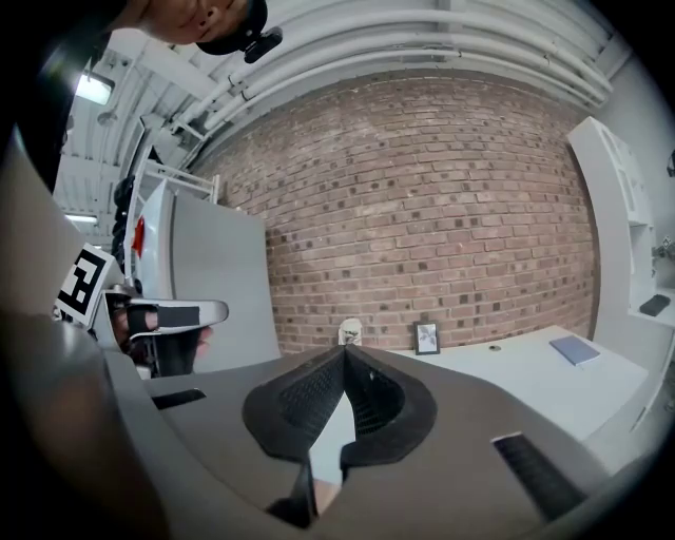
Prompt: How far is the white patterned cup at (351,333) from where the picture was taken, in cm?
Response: Roughly 63.8 centimetres from the viewpoint.

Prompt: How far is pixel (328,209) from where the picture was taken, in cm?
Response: Roughly 77.8 centimetres from the viewpoint.

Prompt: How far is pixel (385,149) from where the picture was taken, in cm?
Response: Roughly 69.2 centimetres from the viewpoint.

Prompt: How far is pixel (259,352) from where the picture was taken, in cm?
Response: Roughly 66.9 centimetres from the viewpoint.

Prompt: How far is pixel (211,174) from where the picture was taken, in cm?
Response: Roughly 107.6 centimetres from the viewpoint.

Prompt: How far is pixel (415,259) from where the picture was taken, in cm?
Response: Roughly 67.7 centimetres from the viewpoint.

